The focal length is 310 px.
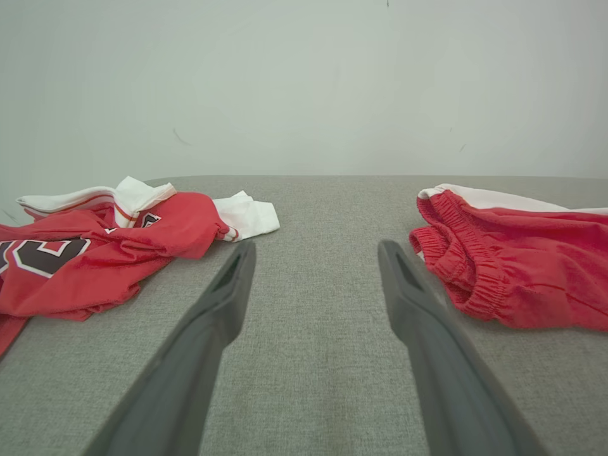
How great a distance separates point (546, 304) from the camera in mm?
185

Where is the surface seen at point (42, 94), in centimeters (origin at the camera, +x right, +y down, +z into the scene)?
(-49.3, -25.1, 56.4)

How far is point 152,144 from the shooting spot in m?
0.605

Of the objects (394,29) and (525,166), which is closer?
(394,29)

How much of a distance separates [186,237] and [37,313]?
110mm

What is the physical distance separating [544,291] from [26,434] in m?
0.307

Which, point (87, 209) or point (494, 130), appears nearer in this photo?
point (87, 209)

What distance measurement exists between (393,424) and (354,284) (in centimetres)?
9.9

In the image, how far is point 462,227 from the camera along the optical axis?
24.2 centimetres

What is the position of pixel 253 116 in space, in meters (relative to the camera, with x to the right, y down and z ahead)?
(-0.095, -0.208, 0.575)

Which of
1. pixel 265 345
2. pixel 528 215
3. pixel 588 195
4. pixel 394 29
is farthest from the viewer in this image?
pixel 394 29

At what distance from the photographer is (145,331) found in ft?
0.701

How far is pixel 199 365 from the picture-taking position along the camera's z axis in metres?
0.067

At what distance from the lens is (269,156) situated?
0.610 metres

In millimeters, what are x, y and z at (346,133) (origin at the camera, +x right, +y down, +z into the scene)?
(80, -181, 586)

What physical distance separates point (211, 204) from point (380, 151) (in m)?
0.408

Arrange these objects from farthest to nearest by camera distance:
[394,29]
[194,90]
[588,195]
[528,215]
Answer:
[194,90], [394,29], [588,195], [528,215]

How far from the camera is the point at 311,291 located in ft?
0.779

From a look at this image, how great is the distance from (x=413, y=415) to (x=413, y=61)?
0.545 meters

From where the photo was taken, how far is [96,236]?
0.261 meters

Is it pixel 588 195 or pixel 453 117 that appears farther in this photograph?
pixel 453 117

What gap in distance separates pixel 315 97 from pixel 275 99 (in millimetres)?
72

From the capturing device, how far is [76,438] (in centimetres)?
16.2
